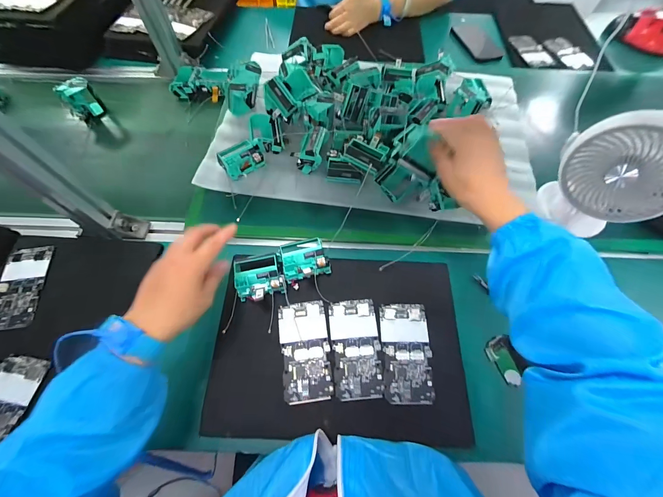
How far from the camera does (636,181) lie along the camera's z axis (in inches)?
15.07

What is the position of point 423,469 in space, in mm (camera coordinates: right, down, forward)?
(87, 210, 275)

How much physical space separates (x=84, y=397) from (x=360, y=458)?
0.248 m

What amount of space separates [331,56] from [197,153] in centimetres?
37.0

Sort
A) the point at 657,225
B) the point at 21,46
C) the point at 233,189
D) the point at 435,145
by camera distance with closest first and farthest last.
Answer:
the point at 435,145 < the point at 233,189 < the point at 657,225 < the point at 21,46

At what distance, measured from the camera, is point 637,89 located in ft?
2.706

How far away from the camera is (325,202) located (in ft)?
1.744

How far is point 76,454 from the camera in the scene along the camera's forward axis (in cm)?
23.9

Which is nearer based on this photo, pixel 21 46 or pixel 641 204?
pixel 641 204

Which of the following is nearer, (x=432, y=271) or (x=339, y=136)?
(x=432, y=271)

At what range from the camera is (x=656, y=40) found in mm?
782

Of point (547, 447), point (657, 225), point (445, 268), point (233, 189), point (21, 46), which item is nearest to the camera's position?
point (547, 447)

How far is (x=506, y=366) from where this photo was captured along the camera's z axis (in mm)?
414

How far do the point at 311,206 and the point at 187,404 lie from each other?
1.187 ft

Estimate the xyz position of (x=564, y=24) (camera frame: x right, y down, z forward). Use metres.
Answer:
(0.722, -0.695, 0.895)

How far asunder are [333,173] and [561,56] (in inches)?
28.33

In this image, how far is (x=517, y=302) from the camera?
0.313 meters

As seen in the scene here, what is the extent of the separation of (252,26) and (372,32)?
12.87 inches

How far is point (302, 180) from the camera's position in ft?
1.761

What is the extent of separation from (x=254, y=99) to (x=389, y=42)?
1.399 feet

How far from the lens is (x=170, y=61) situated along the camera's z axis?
2.191 feet

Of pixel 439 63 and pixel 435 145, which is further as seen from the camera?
pixel 439 63

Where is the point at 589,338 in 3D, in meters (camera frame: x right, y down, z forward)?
(0.239, 0.083, 0.266)
